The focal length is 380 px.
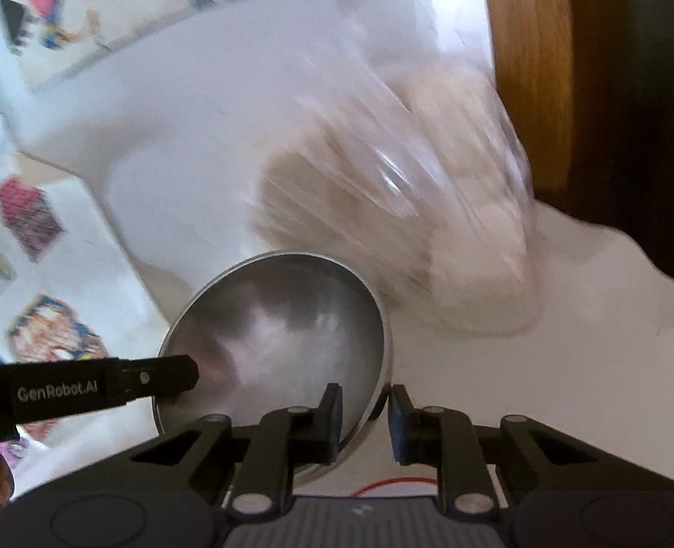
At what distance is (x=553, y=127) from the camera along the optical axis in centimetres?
27.0

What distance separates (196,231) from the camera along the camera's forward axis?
0.863 ft

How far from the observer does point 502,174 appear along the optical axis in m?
0.165

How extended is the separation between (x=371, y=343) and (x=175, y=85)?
20.4 centimetres

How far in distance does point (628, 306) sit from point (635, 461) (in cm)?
11.3

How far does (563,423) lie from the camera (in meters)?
0.170

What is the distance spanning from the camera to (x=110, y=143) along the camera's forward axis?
200mm

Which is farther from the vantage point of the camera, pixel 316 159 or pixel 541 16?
pixel 541 16

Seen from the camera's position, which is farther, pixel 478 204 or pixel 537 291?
pixel 537 291

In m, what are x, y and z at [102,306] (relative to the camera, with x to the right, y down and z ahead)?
(-0.181, 0.023, 0.244)

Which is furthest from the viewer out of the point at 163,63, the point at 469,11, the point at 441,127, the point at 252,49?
the point at 469,11

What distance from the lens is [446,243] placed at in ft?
0.605

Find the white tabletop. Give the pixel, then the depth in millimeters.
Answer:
(588, 356), 191 millimeters

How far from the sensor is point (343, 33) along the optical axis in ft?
0.806

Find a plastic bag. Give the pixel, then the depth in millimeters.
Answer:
(410, 203), 178 millimeters

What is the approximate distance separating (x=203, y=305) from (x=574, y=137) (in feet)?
1.043

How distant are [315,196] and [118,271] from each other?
165mm

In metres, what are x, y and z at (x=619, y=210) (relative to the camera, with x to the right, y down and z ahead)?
(0.302, -0.072, 0.310)

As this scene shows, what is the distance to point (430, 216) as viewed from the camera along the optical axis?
0.179 metres
